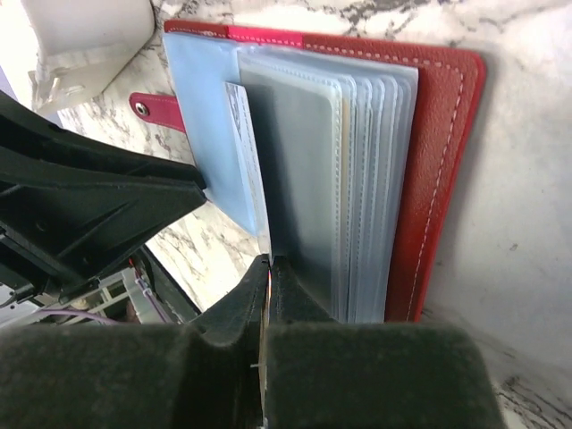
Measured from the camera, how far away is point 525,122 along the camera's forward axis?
75mm

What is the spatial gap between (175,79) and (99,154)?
59 mm

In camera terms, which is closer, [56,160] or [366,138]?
[366,138]

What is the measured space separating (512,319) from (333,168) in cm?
6.6

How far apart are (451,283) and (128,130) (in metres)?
0.31

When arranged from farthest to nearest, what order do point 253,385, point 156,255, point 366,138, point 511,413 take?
1. point 156,255
2. point 511,413
3. point 366,138
4. point 253,385

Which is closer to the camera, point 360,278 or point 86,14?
point 360,278

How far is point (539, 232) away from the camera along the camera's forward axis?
0.08m

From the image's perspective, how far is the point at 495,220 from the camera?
0.293 ft

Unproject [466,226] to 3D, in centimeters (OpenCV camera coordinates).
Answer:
(4.9, 0.3, 9.7)

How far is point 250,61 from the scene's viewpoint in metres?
0.11

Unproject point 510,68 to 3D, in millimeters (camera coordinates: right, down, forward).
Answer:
(47, -31, 73)

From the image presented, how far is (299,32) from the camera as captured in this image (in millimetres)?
113

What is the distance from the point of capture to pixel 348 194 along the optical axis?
0.10 meters

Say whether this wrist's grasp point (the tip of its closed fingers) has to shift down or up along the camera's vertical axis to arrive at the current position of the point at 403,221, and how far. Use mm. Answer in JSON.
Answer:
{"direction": "up", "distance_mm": 18}

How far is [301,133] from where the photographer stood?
102 millimetres

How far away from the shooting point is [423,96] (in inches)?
3.40

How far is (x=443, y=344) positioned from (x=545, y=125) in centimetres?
6.4

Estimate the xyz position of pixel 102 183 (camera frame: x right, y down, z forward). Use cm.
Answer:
(-9.2, -1.7, 17.2)

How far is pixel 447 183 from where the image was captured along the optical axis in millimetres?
91

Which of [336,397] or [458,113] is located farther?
[458,113]

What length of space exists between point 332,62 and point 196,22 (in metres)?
0.09

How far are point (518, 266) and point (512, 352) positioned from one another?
0.03 meters

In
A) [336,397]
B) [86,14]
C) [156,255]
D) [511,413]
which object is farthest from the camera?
[156,255]

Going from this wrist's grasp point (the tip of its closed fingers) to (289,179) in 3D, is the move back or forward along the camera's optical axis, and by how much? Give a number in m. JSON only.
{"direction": "back", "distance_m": 0.031}

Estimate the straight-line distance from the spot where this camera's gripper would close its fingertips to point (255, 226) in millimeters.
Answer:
28

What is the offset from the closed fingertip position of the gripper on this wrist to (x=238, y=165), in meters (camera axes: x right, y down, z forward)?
(-0.018, -0.043, 0.013)
